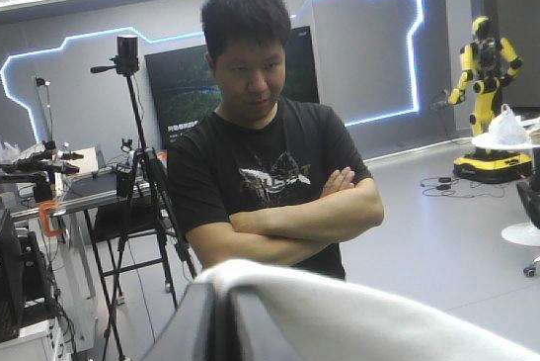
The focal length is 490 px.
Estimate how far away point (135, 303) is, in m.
3.511
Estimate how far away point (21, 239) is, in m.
2.227
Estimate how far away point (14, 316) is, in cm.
199.0
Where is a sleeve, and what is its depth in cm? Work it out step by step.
Location: (194, 192)
Edges: (169, 191), (212, 176)
Size in pixels = √((212 − 169)² + (191 − 176)²) = 46 px
Physical size ≈ 9.0 cm
Distance = focal length × physical size / size in pixels = 490 × 9.0 / 46 = 95.9 cm
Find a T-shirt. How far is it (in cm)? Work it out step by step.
Location: (229, 168)
Edges: (169, 180), (348, 134)
Size in pixels = √((348 − 169)² + (180 − 134)²) = 185 px
Physical size ≈ 37.4 cm
Distance = focal length × physical size / size in pixels = 490 × 37.4 / 185 = 99.1 cm
